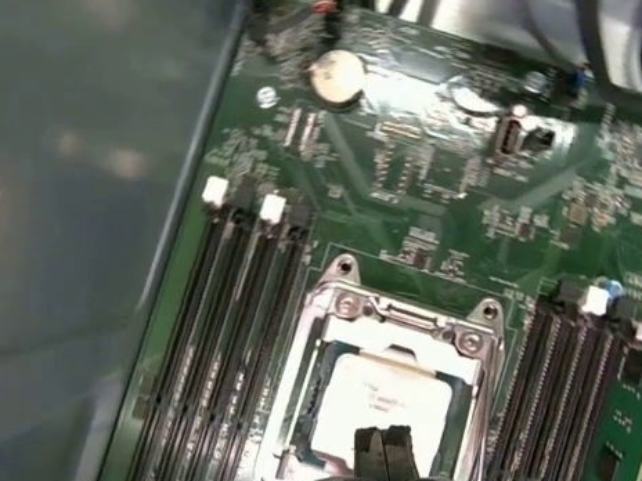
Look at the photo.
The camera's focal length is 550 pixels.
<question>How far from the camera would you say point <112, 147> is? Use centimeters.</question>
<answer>14.2 centimeters</answer>
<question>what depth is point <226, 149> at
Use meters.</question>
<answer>0.208 meters</answer>
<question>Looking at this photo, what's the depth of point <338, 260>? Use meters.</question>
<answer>0.204 meters</answer>
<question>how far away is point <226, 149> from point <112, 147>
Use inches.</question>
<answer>2.7 inches</answer>
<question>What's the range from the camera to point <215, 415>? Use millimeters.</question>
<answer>202 millimeters</answer>
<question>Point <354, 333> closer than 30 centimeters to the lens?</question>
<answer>yes</answer>
